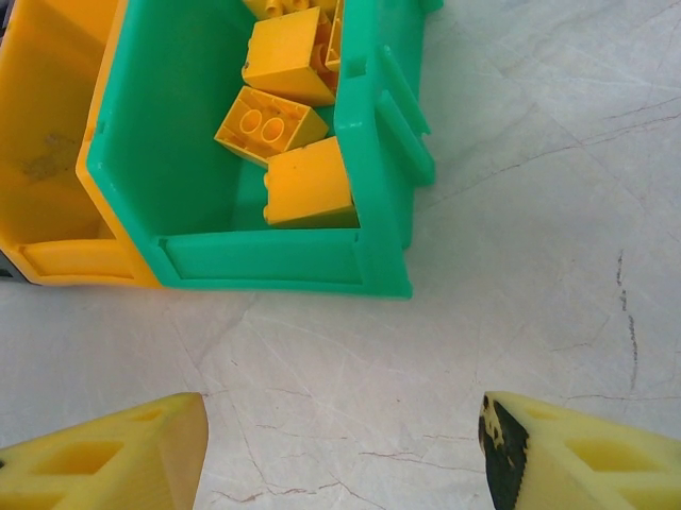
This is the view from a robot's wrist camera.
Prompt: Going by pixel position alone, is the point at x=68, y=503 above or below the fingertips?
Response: below

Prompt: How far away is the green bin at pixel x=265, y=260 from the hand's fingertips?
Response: ~8.3 centimeters

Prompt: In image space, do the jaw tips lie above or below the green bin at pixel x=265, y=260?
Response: below

